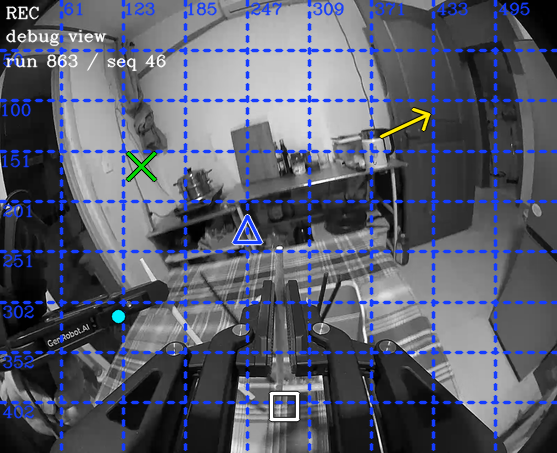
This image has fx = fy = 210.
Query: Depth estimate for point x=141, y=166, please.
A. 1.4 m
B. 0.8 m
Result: A. 1.4 m
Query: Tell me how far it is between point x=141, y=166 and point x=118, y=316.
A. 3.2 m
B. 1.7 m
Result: B. 1.7 m
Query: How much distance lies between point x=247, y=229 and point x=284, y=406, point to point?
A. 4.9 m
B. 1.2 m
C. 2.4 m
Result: B. 1.2 m
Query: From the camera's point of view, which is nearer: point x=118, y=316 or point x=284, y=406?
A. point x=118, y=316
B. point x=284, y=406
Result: A. point x=118, y=316
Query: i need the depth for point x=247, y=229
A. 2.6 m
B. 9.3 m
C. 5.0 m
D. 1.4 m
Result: D. 1.4 m
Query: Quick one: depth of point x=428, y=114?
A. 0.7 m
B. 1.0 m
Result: B. 1.0 m
